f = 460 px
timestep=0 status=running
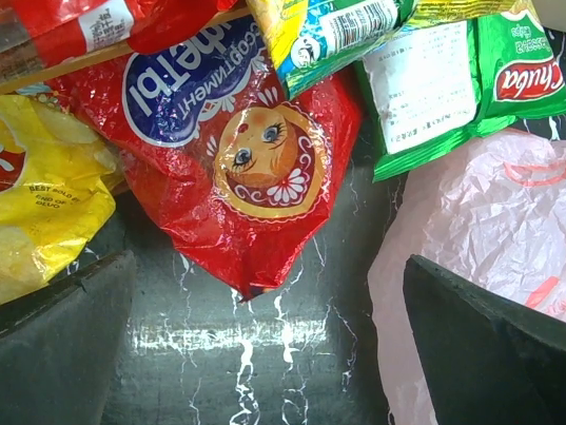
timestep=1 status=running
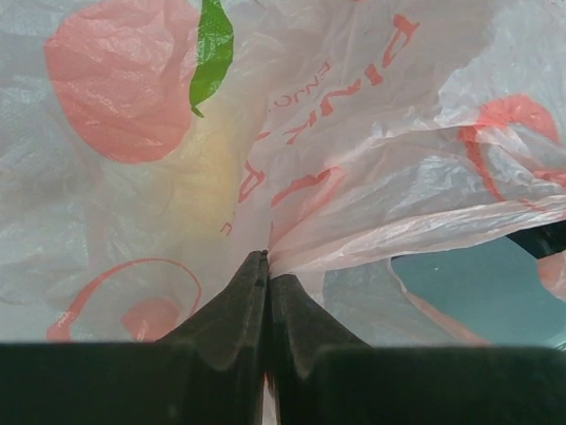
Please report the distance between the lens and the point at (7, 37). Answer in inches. 6.8 inches.
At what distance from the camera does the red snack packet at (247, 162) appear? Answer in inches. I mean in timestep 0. 10.4 inches.
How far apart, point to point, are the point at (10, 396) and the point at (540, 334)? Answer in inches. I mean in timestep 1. 35.6 inches.
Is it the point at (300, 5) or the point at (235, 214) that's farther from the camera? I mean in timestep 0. The point at (235, 214).
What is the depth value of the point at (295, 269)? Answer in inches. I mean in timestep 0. 14.1 inches.
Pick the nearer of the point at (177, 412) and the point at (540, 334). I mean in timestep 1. The point at (177, 412).
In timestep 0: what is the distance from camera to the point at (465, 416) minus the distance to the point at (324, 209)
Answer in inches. -6.4 inches.
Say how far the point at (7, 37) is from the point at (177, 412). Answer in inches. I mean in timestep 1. 7.5 inches.
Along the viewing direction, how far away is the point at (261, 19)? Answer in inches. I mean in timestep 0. 6.4 inches.
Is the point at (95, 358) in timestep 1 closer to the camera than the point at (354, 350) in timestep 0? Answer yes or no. Yes.
